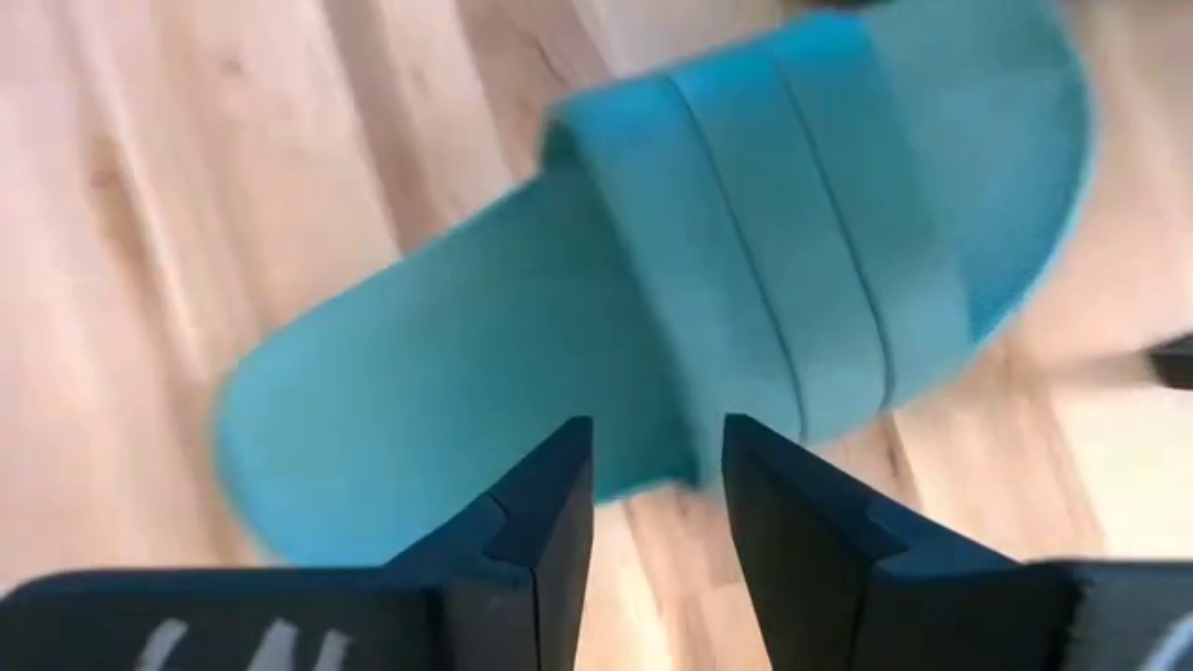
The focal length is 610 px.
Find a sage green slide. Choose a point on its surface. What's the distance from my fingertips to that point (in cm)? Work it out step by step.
Where the fingertips would meet: at (669, 440), depth ~ 10.9 cm
Sage green slide: at (772, 243), depth ~ 14.4 cm
Ahead = object depth - fingertip depth = 14.4 - 10.9 = 3.5 cm
Right of the fingertips ~ 2.8 cm
Down from the fingertips ~ -4.1 cm
Total distance = sqrt(ahead**2 + right**2 + down**2) = sqrt(3.5**2 + 2.8**2 + (-4.1)**2) = 6.1 cm
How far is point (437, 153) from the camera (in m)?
0.195
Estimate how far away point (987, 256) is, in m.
0.170
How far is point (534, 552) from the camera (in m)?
0.060
